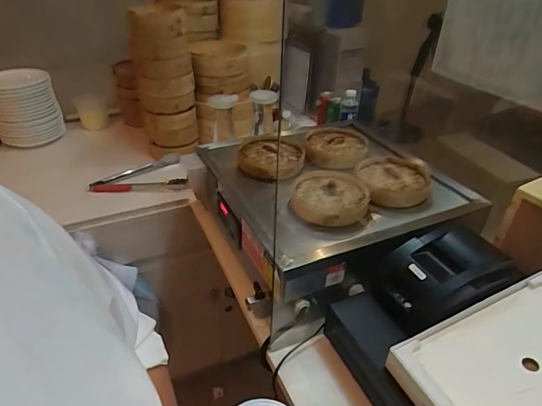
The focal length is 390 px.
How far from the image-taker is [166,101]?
1090 millimetres

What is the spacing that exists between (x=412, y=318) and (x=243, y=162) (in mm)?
475

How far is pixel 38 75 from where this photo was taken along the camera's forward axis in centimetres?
122.1

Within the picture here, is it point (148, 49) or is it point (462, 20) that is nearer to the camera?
point (462, 20)

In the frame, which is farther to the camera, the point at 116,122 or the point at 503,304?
the point at 116,122

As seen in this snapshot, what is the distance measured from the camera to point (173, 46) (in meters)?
1.056

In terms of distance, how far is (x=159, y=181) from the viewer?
42.61 inches

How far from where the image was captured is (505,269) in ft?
1.973

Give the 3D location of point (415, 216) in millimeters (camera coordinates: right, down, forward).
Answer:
(283, 27, 777)

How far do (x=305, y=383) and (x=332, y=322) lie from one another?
10.8cm

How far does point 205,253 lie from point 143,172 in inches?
11.71

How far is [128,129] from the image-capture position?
1.383m

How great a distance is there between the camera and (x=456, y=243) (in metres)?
0.646

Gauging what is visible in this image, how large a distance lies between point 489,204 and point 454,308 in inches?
12.04

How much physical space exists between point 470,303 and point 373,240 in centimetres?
18.2

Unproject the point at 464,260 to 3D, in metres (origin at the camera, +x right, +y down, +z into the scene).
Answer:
(0.314, 0.093, 0.647)

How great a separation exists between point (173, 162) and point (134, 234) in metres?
0.243

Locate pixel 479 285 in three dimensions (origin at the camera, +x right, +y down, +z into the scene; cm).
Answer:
(30.7, 12.1, 58.5)

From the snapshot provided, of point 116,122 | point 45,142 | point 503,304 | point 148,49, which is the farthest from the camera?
point 116,122

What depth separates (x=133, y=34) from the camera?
3.403 ft

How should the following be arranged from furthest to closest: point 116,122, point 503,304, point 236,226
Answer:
point 116,122
point 236,226
point 503,304

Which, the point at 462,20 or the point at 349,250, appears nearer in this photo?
the point at 349,250

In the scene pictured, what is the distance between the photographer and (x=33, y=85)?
1.202 m
